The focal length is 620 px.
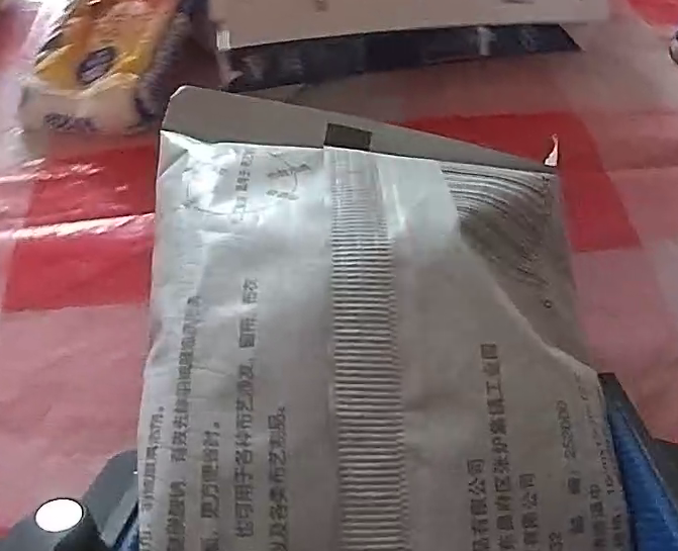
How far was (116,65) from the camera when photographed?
0.176 metres

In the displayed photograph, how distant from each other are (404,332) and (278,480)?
0.029 m

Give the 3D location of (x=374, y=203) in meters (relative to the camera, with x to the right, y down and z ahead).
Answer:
(0.006, -0.012, 0.104)

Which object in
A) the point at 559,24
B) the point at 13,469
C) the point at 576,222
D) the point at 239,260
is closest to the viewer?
the point at 239,260

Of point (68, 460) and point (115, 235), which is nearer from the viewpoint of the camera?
point (68, 460)

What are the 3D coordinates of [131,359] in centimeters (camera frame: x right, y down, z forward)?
(-4.8, 2.0, 13.6)

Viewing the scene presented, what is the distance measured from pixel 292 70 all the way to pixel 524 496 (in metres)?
0.141

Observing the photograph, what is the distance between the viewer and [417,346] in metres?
0.091

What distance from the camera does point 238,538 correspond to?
7.5 centimetres

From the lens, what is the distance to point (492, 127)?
0.585 feet

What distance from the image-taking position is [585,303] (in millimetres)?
142

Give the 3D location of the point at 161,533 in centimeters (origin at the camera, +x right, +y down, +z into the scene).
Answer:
(-2.4, 3.4, 7.5)

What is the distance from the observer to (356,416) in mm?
85

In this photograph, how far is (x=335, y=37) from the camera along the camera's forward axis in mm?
163

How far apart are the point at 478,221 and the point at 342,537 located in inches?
2.26

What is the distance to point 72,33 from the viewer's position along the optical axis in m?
0.188

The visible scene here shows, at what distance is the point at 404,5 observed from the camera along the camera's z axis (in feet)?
0.547

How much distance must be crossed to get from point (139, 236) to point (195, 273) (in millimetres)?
69

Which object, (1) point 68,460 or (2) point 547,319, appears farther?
(1) point 68,460

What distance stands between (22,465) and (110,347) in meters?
0.035

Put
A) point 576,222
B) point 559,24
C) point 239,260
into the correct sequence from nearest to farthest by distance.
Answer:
point 239,260
point 576,222
point 559,24

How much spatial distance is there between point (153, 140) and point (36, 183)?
0.127 feet
